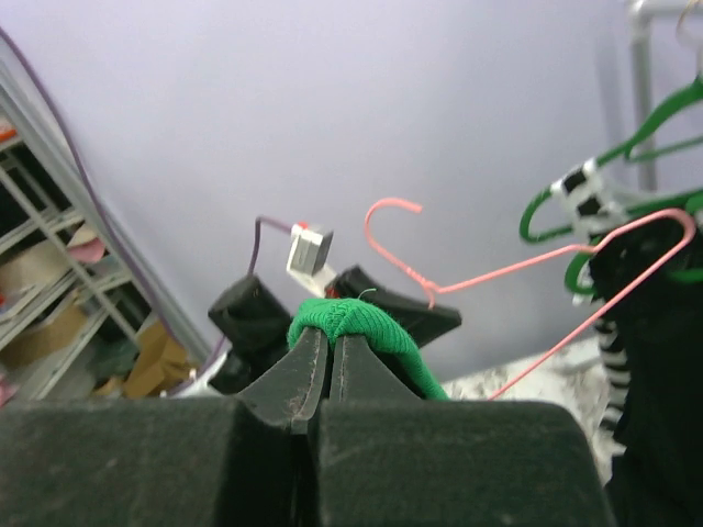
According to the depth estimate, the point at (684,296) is 40.5 cm from the camera.
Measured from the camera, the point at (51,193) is 230.8 cm away.
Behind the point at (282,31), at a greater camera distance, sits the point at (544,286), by 18.8 cm.
